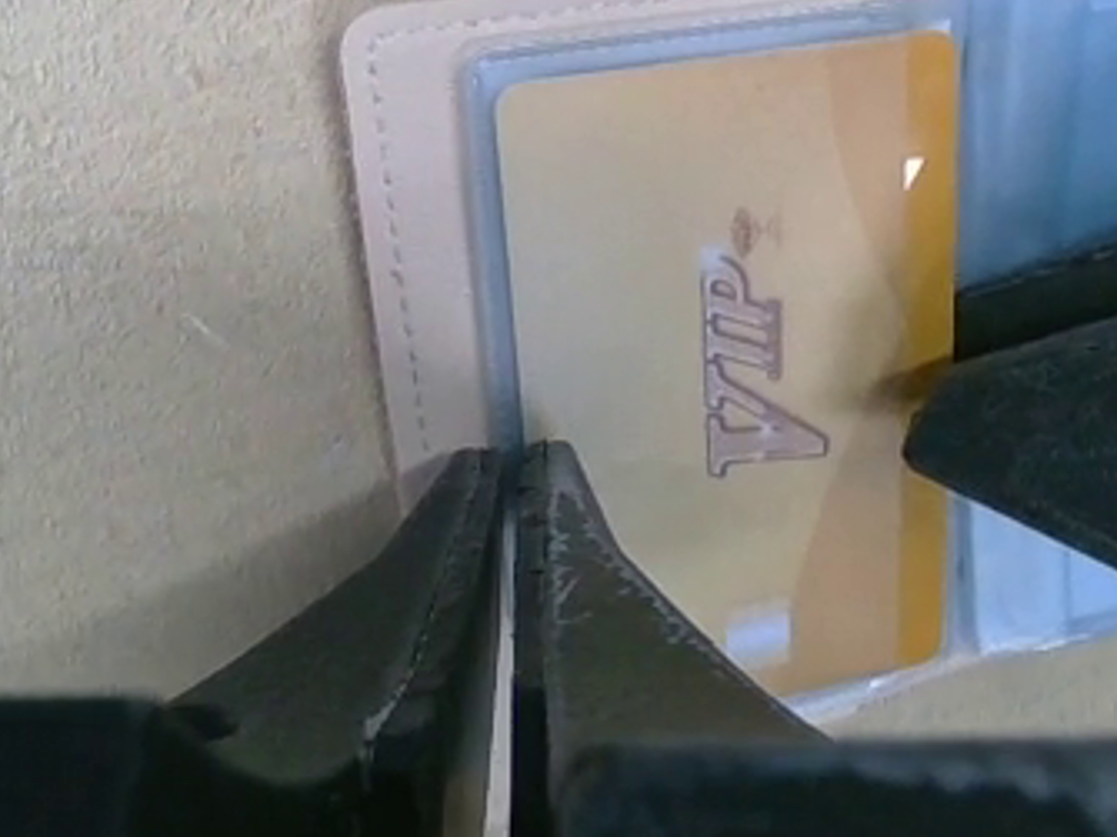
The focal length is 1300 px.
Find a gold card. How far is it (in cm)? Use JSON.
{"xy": [735, 228], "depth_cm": 15.2}
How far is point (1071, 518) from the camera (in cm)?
14.2
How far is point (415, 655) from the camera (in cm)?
8.5
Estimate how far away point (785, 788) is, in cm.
3.2
